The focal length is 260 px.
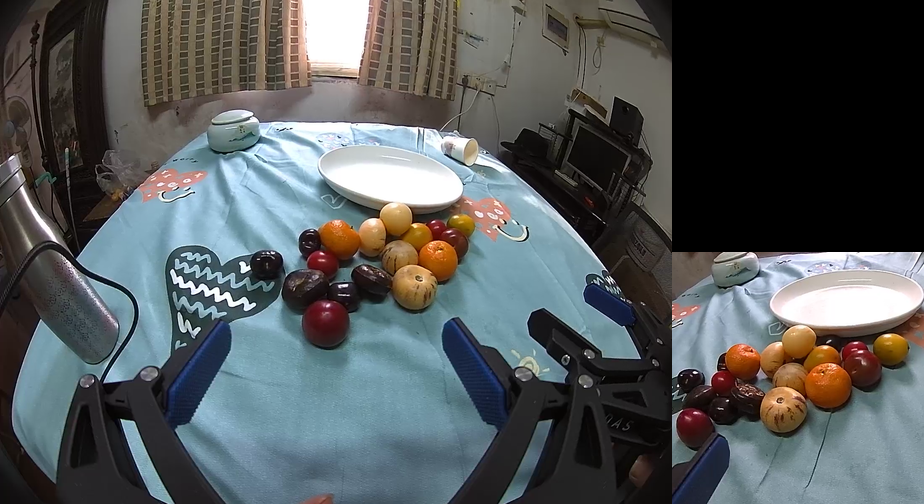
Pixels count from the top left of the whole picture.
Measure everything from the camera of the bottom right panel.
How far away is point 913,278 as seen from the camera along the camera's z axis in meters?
0.47

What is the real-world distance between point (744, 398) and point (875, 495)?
0.15m

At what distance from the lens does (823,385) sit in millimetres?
251

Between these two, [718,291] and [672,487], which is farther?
[718,291]

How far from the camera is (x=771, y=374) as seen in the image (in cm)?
30.6

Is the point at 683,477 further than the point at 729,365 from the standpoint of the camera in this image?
No

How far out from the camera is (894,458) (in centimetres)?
20.1

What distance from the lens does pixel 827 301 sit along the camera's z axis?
460 millimetres

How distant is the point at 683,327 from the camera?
50.7 cm

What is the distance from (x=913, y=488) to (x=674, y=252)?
1753 millimetres

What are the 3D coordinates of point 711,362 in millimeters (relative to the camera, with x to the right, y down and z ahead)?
(-132, -22, 381)

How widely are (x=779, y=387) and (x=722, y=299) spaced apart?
401mm

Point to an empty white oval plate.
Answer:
(847, 301)

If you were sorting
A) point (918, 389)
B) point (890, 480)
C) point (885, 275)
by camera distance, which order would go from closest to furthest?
point (890, 480)
point (918, 389)
point (885, 275)

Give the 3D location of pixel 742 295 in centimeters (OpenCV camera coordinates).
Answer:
(-13.1, -18.3, 56.6)

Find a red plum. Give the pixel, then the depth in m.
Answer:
(694,421), 0.248 m

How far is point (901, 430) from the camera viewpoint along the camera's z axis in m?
0.22

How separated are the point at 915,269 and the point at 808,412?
0.49 meters

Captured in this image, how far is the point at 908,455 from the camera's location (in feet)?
0.65
